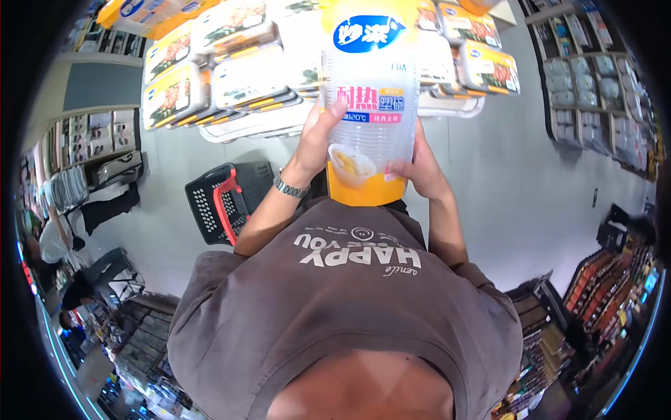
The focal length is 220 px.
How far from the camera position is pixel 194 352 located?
138mm

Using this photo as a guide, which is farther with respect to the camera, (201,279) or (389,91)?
(201,279)

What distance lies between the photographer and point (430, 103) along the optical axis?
59.1cm

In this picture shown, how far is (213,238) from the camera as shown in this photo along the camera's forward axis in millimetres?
1202

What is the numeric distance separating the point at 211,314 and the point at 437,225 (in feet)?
1.21

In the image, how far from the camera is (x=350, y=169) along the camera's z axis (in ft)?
0.84

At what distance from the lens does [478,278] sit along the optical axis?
29.9 cm

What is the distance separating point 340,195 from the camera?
289 mm

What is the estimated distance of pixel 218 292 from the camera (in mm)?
201

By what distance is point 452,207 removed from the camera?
0.32 metres

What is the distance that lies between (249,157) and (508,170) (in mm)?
2535

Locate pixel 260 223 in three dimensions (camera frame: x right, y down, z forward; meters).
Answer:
(-0.145, 0.013, 0.352)

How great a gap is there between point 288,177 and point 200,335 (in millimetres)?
237

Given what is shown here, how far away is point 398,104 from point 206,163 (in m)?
2.07

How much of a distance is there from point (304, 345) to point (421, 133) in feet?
0.96

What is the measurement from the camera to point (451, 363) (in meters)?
0.13

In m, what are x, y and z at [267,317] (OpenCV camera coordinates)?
(-0.069, 0.091, 0.169)

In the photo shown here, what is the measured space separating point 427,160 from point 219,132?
700 mm

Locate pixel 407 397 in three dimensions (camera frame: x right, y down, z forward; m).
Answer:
(0.051, 0.145, 0.120)
